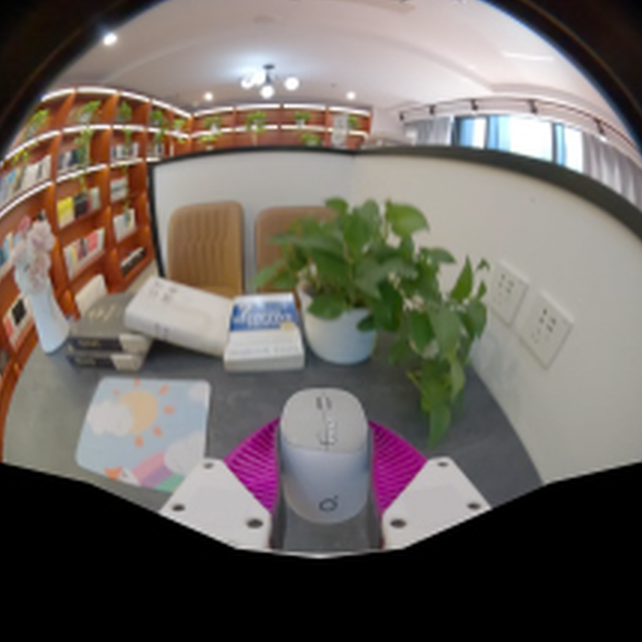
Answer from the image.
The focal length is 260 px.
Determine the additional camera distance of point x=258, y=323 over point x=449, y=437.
Roughly 16.3 cm.

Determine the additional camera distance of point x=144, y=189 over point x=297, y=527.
Roughly 203.5 cm.

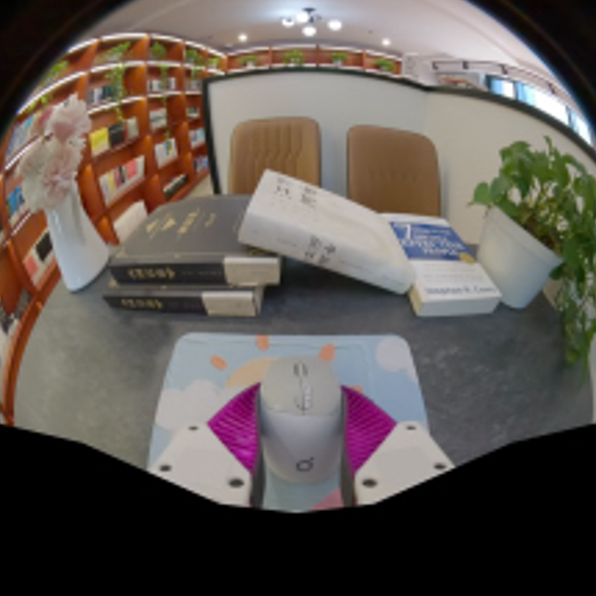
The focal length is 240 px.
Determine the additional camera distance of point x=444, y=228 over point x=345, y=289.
Roughly 5.8 cm.

